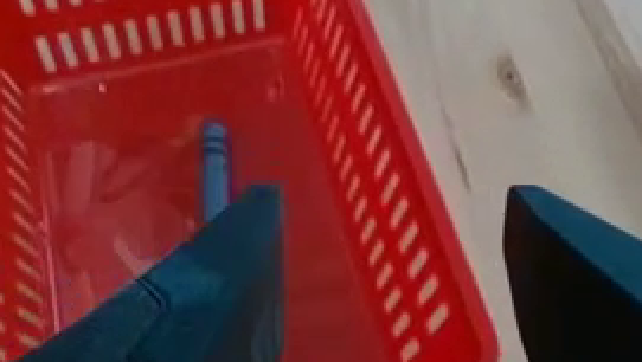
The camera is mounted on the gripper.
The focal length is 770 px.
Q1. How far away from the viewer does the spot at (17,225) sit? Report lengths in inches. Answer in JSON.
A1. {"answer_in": 8.6}

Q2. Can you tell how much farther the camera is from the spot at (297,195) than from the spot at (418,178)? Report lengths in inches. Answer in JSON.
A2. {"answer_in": 2.3}

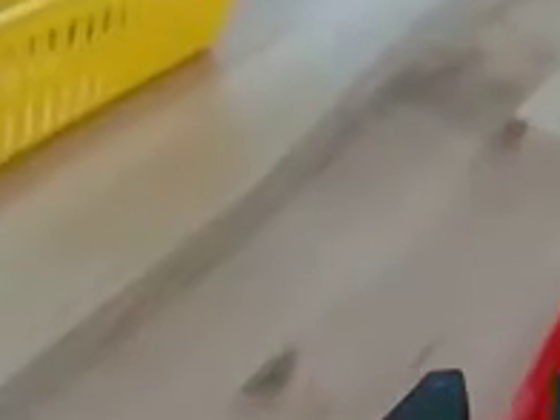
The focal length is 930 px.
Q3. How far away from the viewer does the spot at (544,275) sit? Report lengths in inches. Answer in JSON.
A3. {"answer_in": 10.9}

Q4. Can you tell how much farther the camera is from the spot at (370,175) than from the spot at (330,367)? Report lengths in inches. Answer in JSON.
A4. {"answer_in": 2.4}

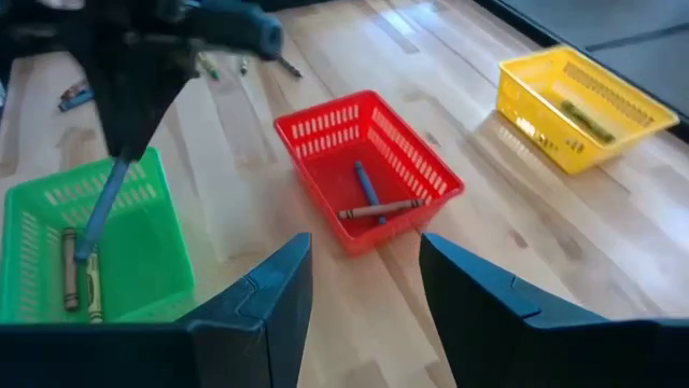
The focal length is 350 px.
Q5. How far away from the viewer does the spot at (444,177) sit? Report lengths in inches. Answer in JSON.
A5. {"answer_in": 11.8}

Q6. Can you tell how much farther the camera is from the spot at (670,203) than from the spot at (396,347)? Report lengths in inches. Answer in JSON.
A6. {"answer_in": 3.6}

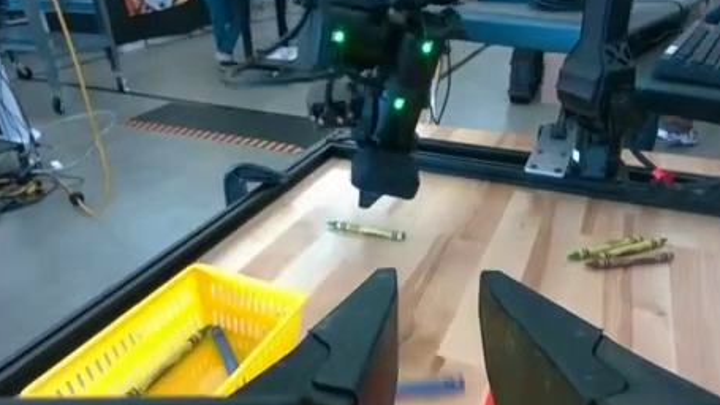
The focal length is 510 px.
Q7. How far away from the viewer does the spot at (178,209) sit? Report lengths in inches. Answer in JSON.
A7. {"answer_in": 97.0}

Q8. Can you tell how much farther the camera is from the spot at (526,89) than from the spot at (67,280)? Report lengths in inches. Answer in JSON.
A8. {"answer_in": 56.3}

